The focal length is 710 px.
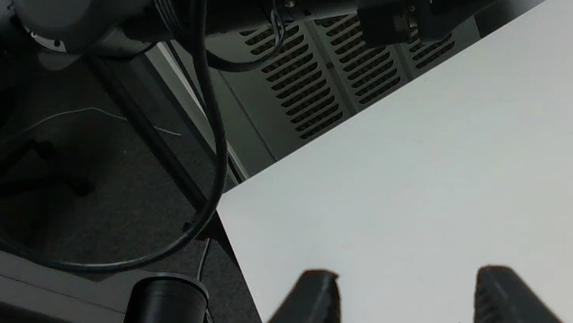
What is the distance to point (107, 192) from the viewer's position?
2498mm

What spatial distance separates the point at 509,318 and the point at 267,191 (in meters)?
0.81

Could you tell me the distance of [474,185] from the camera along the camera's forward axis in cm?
74.9

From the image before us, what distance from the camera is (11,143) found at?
9.393ft

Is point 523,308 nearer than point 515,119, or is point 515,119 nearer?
point 523,308

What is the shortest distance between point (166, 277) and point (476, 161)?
36.4 cm

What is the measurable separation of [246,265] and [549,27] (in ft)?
1.59

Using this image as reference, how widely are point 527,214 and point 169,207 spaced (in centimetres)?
170.4

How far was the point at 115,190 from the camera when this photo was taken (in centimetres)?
247.5

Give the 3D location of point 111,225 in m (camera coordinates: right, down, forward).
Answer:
(-0.543, 0.200, 2.345)

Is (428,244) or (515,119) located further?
(515,119)

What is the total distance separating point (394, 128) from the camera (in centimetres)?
87.5

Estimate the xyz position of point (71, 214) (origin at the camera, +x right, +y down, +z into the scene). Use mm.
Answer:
(-701, 174, 2482)

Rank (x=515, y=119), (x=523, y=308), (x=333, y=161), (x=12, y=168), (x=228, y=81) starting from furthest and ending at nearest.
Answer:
(x=12, y=168), (x=228, y=81), (x=333, y=161), (x=515, y=119), (x=523, y=308)

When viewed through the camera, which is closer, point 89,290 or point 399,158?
point 89,290

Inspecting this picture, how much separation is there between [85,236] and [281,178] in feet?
5.23

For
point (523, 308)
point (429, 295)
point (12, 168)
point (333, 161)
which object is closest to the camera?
point (523, 308)

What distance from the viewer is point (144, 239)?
87.62 inches

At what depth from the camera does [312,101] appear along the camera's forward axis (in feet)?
3.70

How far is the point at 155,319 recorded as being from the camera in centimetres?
57.2

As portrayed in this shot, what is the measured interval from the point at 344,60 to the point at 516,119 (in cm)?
37.2

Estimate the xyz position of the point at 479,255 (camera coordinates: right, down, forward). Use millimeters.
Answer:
(187, 92, 682)

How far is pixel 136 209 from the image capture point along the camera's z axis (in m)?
2.35
